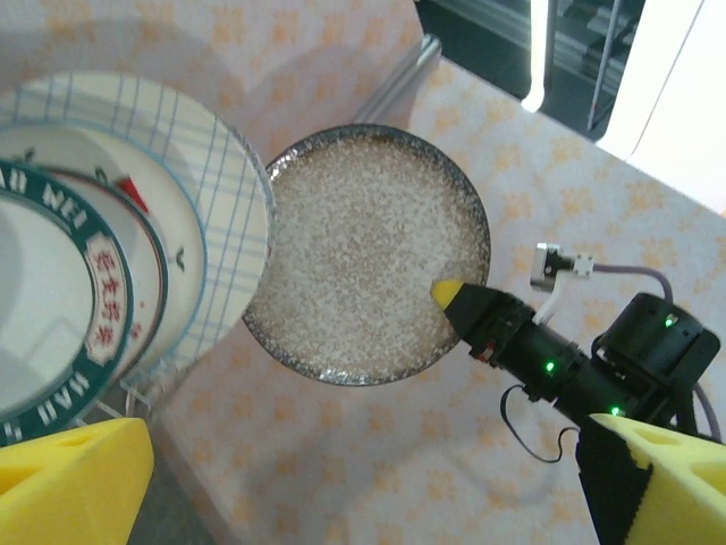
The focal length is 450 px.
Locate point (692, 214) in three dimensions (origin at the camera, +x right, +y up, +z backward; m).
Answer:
(0.500, 0.089, -0.659)

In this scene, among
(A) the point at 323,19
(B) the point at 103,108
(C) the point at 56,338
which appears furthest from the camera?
(A) the point at 323,19

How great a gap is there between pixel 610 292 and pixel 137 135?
66.9 centimetres

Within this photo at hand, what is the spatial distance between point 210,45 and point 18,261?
1.431ft

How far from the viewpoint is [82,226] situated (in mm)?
273

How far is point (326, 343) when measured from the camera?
1.593ft

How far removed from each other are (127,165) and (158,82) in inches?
11.60

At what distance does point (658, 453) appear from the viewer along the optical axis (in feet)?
0.234

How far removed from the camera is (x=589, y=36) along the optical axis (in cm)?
261.8

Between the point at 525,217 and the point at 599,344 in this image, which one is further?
the point at 525,217

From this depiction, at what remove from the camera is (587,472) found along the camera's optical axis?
0.299ft

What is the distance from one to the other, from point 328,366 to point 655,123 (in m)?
2.586

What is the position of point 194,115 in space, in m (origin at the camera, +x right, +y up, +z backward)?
(-0.139, 0.135, -0.378)

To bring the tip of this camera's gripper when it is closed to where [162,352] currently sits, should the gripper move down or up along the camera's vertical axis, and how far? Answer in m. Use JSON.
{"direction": "down", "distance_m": 0.024}

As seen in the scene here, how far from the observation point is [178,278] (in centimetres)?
34.5

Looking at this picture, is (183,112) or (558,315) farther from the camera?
(558,315)

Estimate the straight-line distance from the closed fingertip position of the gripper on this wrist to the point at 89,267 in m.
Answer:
0.250

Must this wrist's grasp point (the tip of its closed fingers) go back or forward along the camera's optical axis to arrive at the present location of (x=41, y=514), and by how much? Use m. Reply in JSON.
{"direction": "back", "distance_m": 0.028}

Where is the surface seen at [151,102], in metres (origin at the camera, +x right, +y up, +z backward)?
(-0.173, 0.143, -0.371)

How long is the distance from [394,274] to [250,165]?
0.185 meters

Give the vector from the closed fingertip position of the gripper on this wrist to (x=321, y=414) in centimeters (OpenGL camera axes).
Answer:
(-6.6, -22.3, -71.9)

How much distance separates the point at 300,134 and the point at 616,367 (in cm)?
63.5

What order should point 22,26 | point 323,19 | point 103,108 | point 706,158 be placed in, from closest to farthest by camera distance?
1. point 103,108
2. point 22,26
3. point 323,19
4. point 706,158

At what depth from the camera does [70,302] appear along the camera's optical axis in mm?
271

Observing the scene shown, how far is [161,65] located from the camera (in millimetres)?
560

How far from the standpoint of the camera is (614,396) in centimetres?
36.0

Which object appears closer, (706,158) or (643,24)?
(643,24)
